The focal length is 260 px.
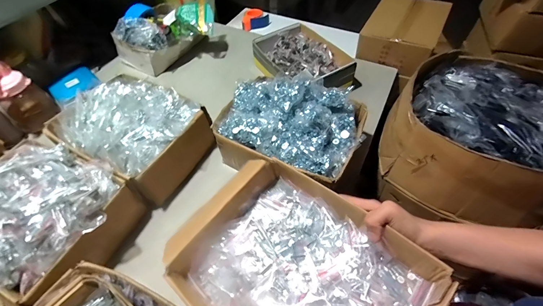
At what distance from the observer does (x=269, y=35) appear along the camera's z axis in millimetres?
922

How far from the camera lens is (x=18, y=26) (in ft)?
2.886

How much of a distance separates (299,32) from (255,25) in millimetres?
450

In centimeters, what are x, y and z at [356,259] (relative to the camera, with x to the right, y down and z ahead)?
(13.3, 16.7, 40.8)

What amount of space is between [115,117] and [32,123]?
1.393 ft

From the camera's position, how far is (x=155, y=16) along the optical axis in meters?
1.047

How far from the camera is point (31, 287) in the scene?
1.508 ft

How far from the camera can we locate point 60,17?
0.966 m

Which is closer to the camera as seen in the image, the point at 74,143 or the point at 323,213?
the point at 323,213

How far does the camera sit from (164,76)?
0.972 metres

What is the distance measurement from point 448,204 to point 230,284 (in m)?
0.559

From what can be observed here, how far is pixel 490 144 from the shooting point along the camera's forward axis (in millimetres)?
603

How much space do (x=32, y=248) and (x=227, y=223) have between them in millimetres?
346

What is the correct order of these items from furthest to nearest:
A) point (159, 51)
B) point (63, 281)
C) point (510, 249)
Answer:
point (159, 51), point (63, 281), point (510, 249)

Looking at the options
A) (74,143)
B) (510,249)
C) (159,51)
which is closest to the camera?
(510,249)

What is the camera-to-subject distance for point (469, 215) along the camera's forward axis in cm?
63.2

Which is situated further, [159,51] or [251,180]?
[159,51]

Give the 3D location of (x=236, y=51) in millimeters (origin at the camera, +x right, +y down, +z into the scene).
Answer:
(-139, -401, 1034)

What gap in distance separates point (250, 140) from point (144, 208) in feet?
1.016

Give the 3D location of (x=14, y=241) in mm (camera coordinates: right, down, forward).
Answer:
(-448, 154, 454)

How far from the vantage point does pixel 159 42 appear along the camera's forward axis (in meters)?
0.896

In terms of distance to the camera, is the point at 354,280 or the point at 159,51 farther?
the point at 159,51

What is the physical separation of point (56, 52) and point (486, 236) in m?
1.371
